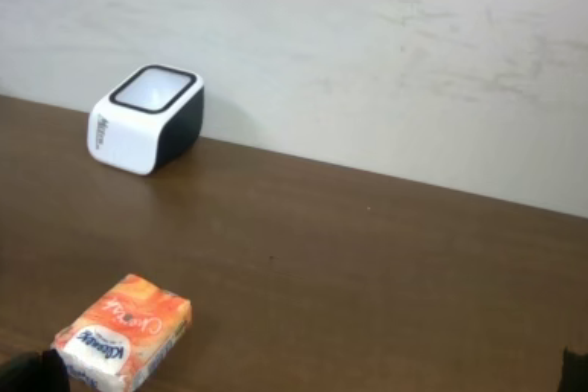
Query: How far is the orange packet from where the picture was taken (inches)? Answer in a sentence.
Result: The z-distance from the camera to the orange packet is 11.5 inches.
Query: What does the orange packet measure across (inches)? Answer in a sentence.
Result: The estimated width of the orange packet is 3.0 inches.
